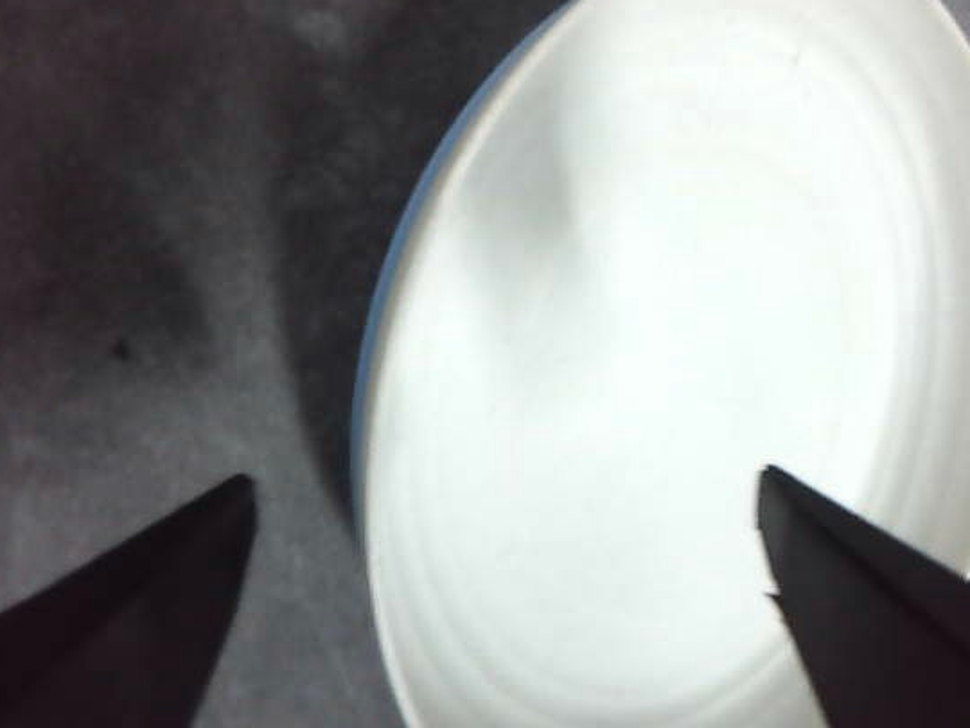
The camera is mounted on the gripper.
Check whether the end effector's approach axis comes within 2 cm of the white plate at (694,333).

no

What is the forward (approach-axis) distance from the jaw tips to the white plate?

roughly 7.7 cm

